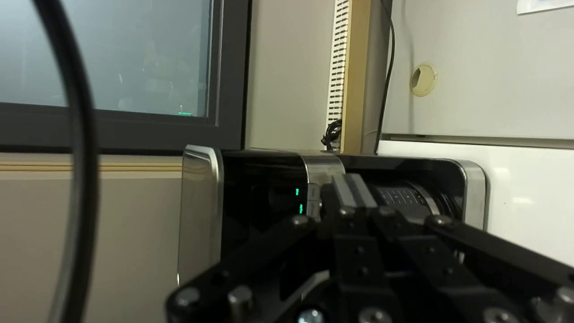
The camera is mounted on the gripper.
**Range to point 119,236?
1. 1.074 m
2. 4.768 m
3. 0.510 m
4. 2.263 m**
3

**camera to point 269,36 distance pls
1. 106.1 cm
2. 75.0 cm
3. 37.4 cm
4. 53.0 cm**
2

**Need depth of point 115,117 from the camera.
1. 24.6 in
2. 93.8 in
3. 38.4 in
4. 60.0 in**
1

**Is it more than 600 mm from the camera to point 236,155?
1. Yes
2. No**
2

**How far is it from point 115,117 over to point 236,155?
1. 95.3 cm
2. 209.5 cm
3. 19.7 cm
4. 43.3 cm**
4

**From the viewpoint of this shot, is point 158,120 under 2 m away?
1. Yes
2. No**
1

